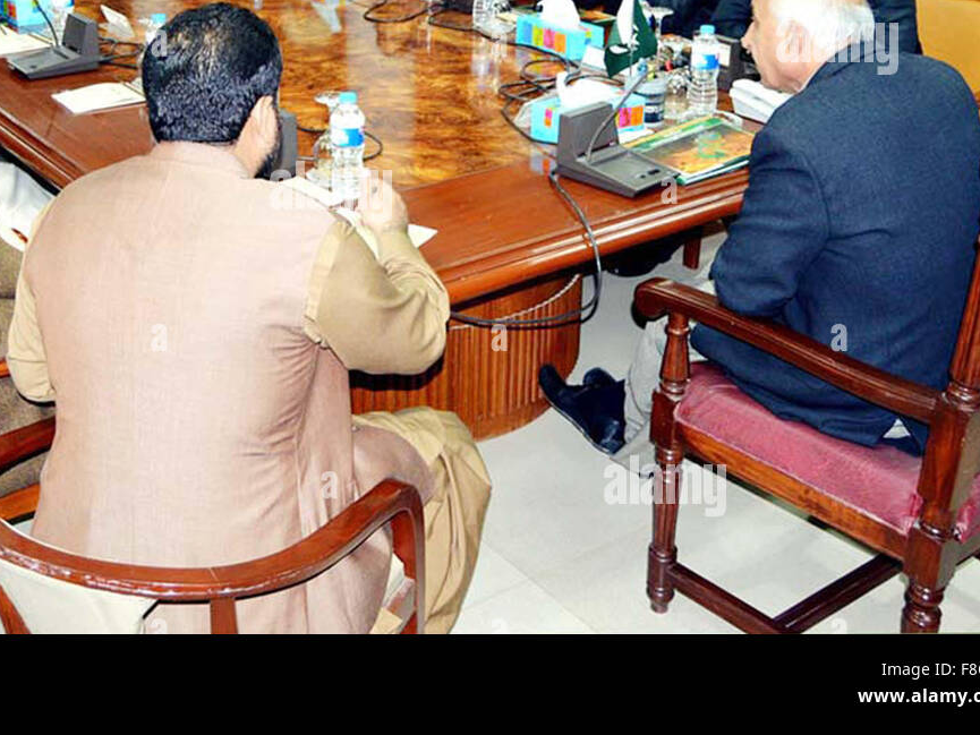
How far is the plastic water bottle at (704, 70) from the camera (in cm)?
255.5
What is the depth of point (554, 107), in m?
2.34
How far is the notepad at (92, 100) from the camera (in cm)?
264.3
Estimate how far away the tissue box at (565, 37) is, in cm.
293.0
